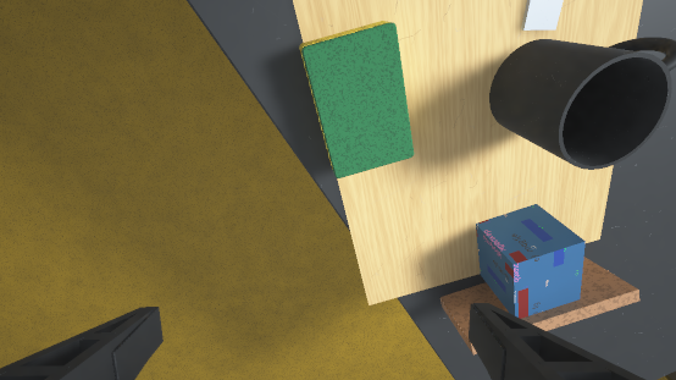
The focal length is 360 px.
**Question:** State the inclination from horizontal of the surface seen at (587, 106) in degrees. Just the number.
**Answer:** 90

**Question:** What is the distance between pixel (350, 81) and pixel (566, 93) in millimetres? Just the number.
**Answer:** 151

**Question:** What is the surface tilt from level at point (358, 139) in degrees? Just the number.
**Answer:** 0

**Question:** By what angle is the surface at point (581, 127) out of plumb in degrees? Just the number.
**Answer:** 0

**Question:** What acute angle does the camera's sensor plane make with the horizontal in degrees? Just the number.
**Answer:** 29

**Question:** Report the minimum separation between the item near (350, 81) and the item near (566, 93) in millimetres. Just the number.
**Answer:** 85

